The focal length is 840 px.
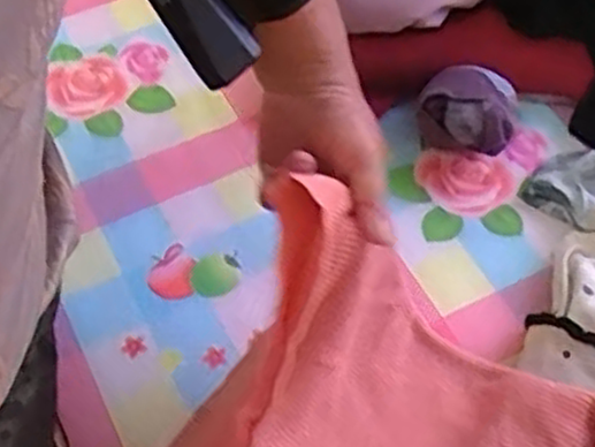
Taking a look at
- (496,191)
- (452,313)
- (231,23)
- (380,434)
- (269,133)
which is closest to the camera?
(231,23)

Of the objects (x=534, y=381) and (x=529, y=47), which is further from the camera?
(x=529, y=47)

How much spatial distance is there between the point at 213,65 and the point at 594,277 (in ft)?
1.115

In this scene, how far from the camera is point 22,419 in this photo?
47.0 centimetres

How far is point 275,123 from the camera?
513mm

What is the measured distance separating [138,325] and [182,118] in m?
0.211

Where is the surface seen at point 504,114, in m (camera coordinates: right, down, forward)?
(0.167, -0.088, 0.679)

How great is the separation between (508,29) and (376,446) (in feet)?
1.293

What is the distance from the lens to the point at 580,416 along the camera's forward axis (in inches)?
22.31

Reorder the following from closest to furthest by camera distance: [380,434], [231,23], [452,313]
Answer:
1. [231,23]
2. [380,434]
3. [452,313]

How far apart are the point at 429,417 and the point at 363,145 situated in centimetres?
21.2

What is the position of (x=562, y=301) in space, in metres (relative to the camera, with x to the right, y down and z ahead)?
(0.199, 0.058, 0.633)

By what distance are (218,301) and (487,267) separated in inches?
8.55

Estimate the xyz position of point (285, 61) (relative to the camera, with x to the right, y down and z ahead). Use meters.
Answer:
(-0.007, -0.096, 0.499)

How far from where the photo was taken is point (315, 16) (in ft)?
1.586

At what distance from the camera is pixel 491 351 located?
627 millimetres

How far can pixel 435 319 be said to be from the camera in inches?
25.09

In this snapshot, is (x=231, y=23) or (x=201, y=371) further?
(x=201, y=371)

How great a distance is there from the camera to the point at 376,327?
1.983 feet

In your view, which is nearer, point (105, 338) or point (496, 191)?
point (105, 338)

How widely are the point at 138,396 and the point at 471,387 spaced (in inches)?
9.39

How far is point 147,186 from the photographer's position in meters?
0.715

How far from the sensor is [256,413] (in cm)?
43.0
